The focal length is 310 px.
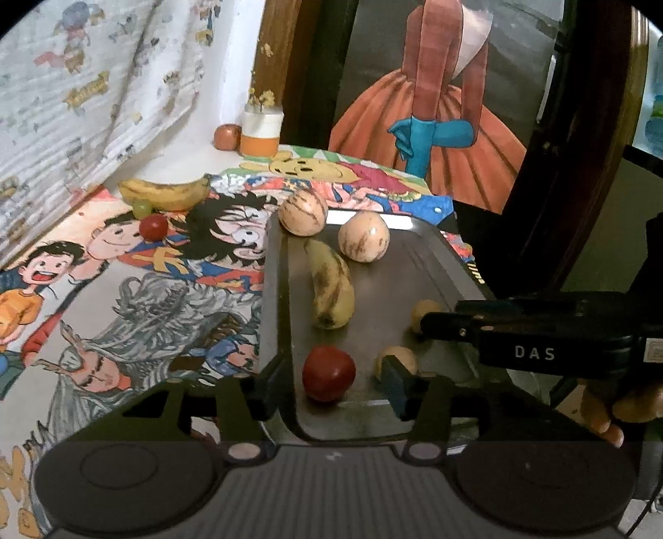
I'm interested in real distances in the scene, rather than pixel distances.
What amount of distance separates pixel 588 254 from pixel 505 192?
338mm

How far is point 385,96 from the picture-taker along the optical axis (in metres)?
0.72

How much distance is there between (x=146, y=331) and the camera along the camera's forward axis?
0.18 meters

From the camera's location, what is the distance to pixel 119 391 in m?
0.14

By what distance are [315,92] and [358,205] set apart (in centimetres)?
54.3

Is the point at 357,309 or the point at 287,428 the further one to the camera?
the point at 357,309

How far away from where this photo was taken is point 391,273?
298mm

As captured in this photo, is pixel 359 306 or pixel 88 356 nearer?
pixel 88 356

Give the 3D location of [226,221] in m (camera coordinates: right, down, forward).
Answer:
(-0.122, -0.075, 0.327)

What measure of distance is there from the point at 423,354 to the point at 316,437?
0.353ft

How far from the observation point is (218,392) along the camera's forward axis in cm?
8.5

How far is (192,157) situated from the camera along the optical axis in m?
0.51

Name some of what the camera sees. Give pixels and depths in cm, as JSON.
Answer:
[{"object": "cartoon-print cloth", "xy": [124, 290], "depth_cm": 20.3}, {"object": "grey metal tray", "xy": [448, 265], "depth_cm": 31.7}, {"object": "red tomato", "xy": [328, 373], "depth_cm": 16.4}, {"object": "small tomato", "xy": [153, 226], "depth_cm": 26.2}, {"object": "banana", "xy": [332, 286], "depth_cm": 21.9}, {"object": "green grape", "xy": [141, 208], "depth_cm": 29.5}]

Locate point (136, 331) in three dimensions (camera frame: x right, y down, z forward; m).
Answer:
(-0.135, 0.030, 0.178)

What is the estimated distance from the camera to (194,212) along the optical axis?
33.5 centimetres

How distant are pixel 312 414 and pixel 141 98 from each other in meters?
0.45

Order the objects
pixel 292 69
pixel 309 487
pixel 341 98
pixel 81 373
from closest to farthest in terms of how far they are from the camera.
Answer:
pixel 309 487, pixel 81 373, pixel 292 69, pixel 341 98

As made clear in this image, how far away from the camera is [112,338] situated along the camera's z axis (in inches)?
6.56
